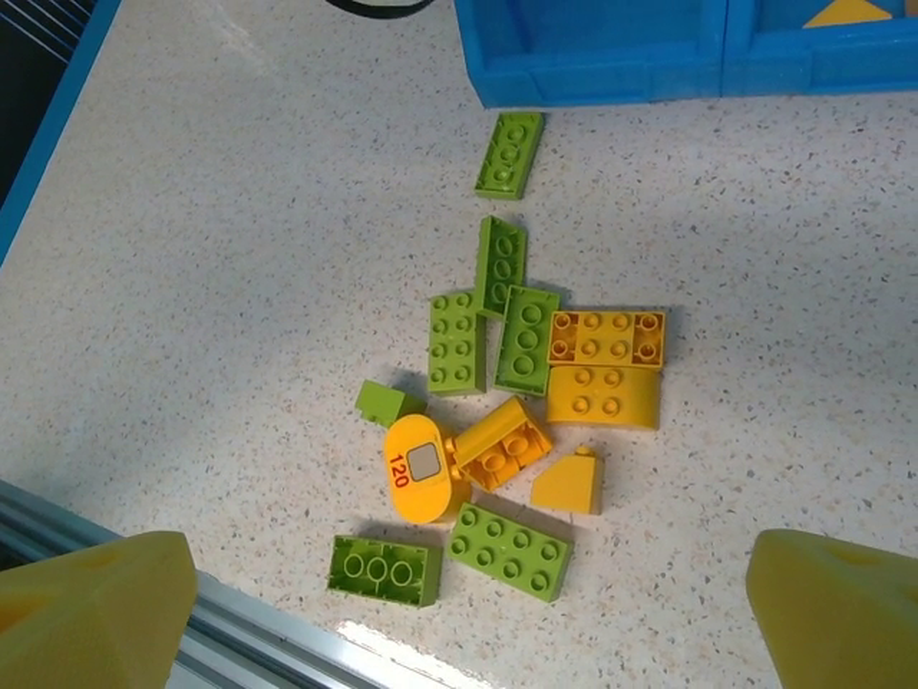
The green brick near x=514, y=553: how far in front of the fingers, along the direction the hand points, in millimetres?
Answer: 153
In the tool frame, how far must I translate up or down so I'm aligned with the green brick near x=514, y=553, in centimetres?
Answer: down: 15.8
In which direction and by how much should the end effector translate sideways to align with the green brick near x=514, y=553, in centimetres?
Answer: right: 2.6
